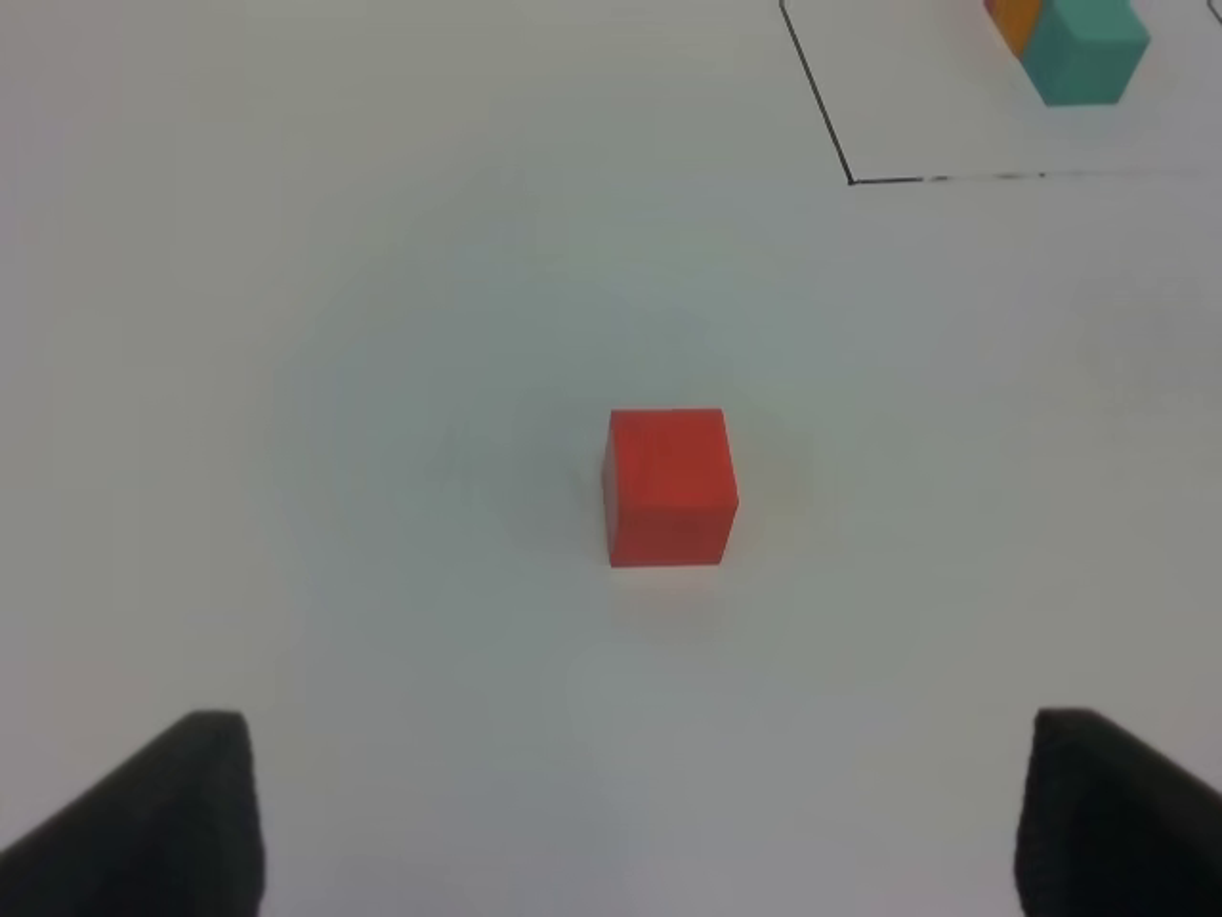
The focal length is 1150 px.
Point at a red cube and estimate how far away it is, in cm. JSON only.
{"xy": [671, 488], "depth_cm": 37.2}
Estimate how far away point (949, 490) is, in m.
0.430
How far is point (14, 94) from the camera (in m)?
0.523
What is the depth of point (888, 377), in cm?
46.0
